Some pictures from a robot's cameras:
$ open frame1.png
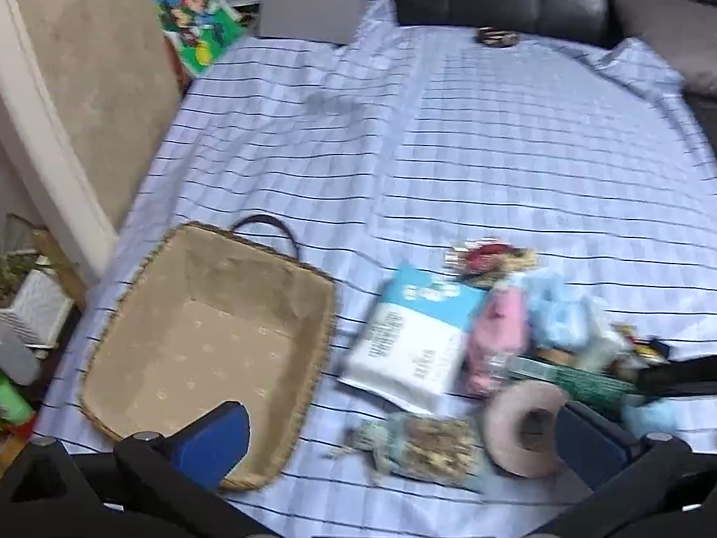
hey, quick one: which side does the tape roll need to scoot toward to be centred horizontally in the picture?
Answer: left
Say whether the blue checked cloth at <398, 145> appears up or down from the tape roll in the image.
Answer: up
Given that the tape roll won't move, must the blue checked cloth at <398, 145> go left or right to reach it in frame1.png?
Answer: right
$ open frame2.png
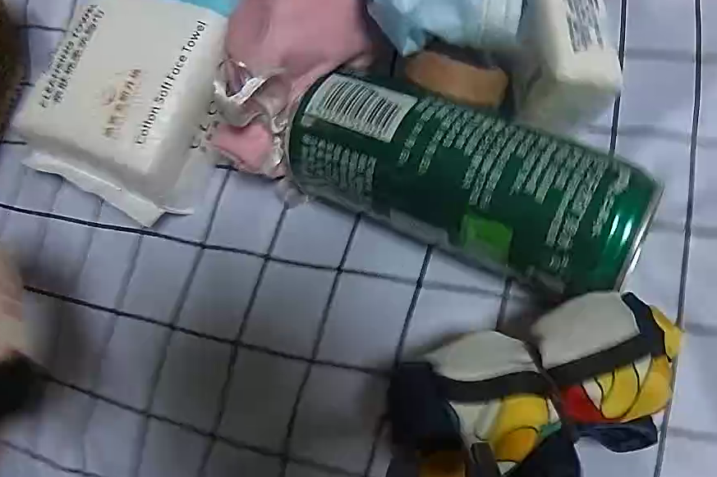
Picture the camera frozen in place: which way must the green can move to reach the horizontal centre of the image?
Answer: left
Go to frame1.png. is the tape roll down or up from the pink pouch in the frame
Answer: down
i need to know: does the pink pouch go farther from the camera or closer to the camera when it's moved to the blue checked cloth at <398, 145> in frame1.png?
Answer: farther
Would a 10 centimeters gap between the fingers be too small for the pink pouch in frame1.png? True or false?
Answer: False.
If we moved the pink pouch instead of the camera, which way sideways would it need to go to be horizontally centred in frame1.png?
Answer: left
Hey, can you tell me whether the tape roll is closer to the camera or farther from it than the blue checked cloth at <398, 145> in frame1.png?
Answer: closer
